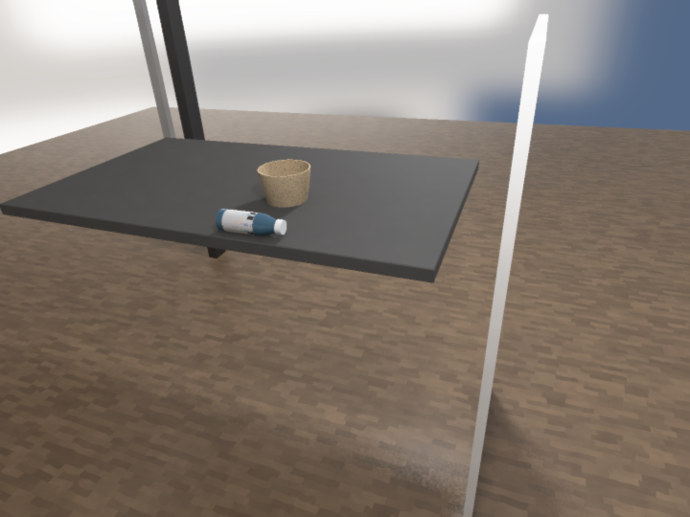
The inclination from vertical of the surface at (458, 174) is 90°.
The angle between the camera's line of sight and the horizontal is 29°.
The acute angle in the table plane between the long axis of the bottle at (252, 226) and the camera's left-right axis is 20°.
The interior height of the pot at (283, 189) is 72 millimeters.
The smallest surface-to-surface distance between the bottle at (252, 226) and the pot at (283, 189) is 110 millimeters.
